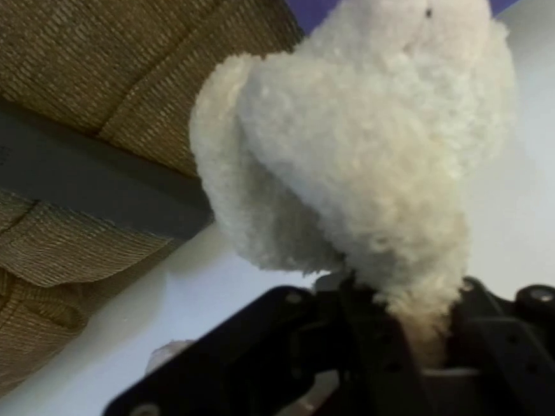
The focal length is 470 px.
> Would you say the spot at pixel column 395, row 254 sits under 0.22 meters away from the camera?
yes
> At what distance from the camera does the spot at pixel column 330, row 200 appear? Use metres. No need to be exact.
That's 0.11 meters.
> Checking: how far is the toy near column 380, row 139 from my camera right now? Use metres. No need to be exact.
About 0.11 meters from the camera.
> Is the spot at pixel column 146, row 387 or the spot at pixel column 58, row 116 the nearer one?
The nearer one is the spot at pixel column 146, row 387.
